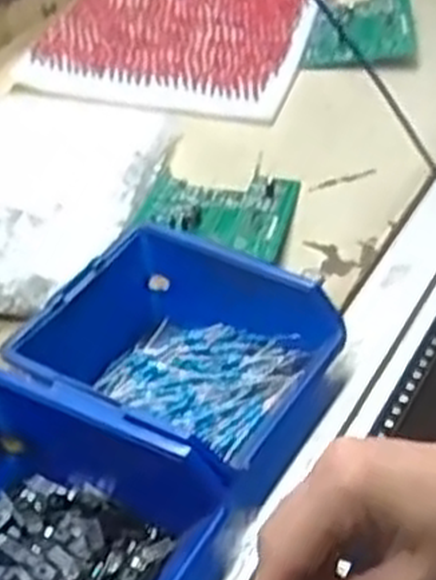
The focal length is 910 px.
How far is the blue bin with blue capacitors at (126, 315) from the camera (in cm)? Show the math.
Edges: (78, 274), (318, 422)
True size ~ 14.2 cm
Apparent size = sqrt((318 - 78)**2 + (422 - 274)**2) = 282 px
Depth = focal length * true size / apparent size = 910 * 14.2 / 282 = 45.8 cm
